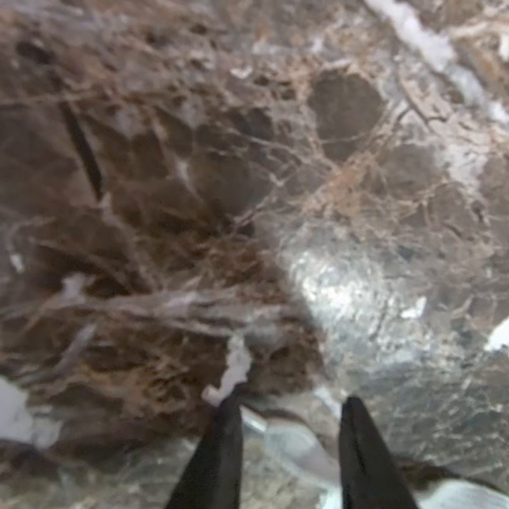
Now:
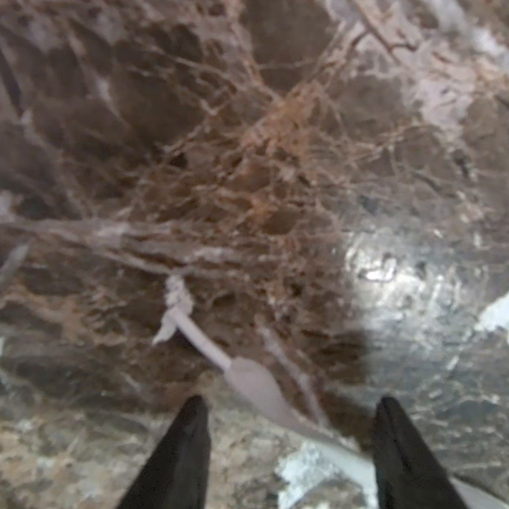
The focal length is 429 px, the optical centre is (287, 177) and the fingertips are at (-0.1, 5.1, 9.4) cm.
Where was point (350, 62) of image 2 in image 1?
[395, 134]
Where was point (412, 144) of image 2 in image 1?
[441, 199]
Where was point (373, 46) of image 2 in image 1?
[414, 120]
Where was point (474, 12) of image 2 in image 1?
[490, 89]
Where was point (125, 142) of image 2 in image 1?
[198, 216]
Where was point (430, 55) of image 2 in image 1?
[457, 124]
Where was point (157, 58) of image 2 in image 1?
[234, 139]
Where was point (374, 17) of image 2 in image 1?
[415, 96]
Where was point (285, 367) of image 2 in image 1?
[330, 407]
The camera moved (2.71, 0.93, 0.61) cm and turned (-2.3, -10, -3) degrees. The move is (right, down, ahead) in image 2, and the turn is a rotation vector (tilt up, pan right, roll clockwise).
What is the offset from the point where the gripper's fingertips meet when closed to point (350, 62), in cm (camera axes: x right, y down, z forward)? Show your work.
In image 1: (395, 134)
Lens distortion: small
With the camera's turn undone = (395, 134) rotated by (2.3, 10, 3) degrees = (483, 121)
Disparity in x = 483 - 350 = 133 px
Pixels from centre = 483 - 287 = 196 px
Depth = (focal length * move right - pixels from centre * move ahead) / disparity = (429 * 2.71 - 196 * 0.61) / 133 = (1162.59 - 119.56) / 133 = 1043.03 / 133 = 7.8 cm
Right of the camera = (x - centre x) * depth / focal length = (350 - 287) * 7.8 / 429 = 1.1 cm
Down from the camera = (y - centre y) * depth / focal length = (62 - 177) * 7.8 / 429 = -2.1 cm
Offset = (right, down, depth) - fingertips = (1.1, -2.1, 7.8) - (-0.1, 5.1, 9.4) = (1.2, -7.2, -1.6) cm
Between the fingers? no
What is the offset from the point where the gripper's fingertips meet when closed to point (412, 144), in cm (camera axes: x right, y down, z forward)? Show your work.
In image 1: (441, 199)
Lens distortion: small
With the camera's turn undone = (441, 199) rotated by (2.3, 10, 3) degrees = (531, 194)
Disparity in x = 531 - 412 = 119 px
Pixels from centre = 531 - 287 = 244 px
Depth = (focal length * move right - pixels from centre * move ahead) / disparity = (429 * 2.71 - 244 * 0.61) / 119 = (1162.59 - 148.84) / 119 = 1013.75 / 119 = 8.5 cm
Right of the camera = (x - centre x) * depth / focal length = (412 - 287) * 8.5 / 429 = 2.5 cm
Down from the camera = (y - centre y) * depth / focal length = (144 - 177) * 8.5 / 429 = -0.7 cm
Offset = (right, down, depth) - fingertips = (2.5, -0.7, 8.5) - (-0.1, 5.1, 9.4) = (2.6, -5.8, -0.9) cm
Between the fingers? no
